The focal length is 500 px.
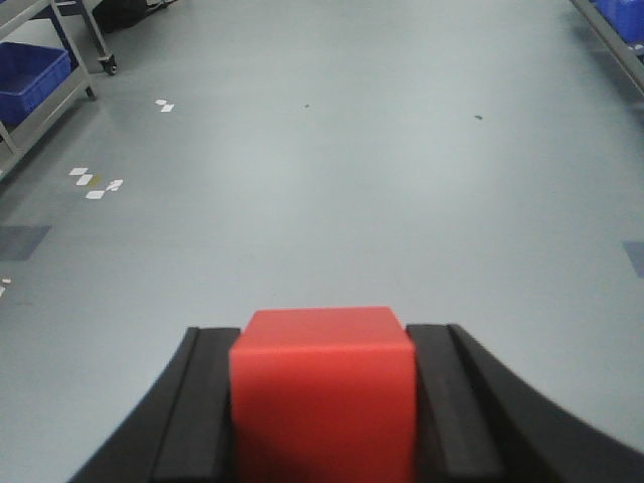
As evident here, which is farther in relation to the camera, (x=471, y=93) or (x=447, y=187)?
(x=471, y=93)

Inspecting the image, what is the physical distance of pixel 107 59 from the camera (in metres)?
2.657

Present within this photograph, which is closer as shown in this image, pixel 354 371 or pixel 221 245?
pixel 354 371

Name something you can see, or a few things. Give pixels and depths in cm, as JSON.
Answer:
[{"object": "red block", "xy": [322, 393], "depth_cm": 9.4}]

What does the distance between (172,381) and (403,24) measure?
9.142 feet

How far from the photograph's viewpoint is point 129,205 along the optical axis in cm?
181.6

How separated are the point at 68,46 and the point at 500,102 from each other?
1.928 meters

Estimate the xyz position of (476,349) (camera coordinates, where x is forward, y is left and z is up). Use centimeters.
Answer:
(10.1, -3.1, -2.5)

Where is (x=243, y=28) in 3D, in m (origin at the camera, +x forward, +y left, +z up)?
(2.916, 0.453, 1.128)

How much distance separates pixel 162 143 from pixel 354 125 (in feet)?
2.647

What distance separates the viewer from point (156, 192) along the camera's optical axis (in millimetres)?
1849

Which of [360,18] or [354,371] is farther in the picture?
[360,18]

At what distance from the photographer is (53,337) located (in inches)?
55.41

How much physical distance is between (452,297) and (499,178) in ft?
1.696

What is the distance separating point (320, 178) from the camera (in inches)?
69.43

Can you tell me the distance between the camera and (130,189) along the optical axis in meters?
1.890

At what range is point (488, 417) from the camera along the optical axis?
0.283 ft

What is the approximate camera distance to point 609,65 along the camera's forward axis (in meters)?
2.022
